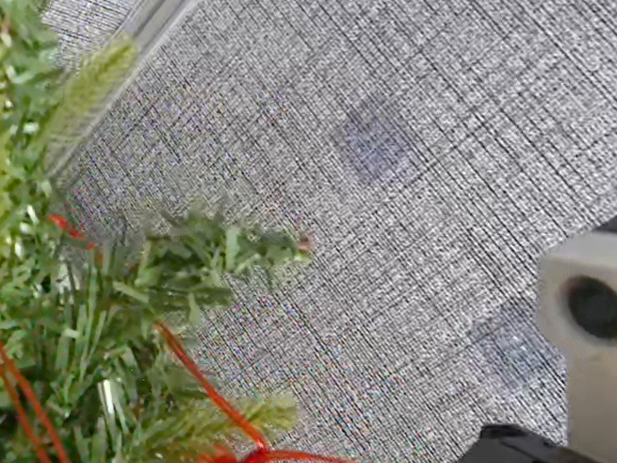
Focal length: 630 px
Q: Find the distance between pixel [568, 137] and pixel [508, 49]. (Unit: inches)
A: Around 4 in, point to point.
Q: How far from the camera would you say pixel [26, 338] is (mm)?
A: Around 132 mm.
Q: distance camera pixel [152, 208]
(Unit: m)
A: It's roughly 0.77 m from the lens.
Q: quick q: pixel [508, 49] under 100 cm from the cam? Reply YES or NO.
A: YES
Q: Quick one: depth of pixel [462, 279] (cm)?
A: Around 70 cm.
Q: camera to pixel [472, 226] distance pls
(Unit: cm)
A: Pixel [472, 226] sits about 69 cm away.
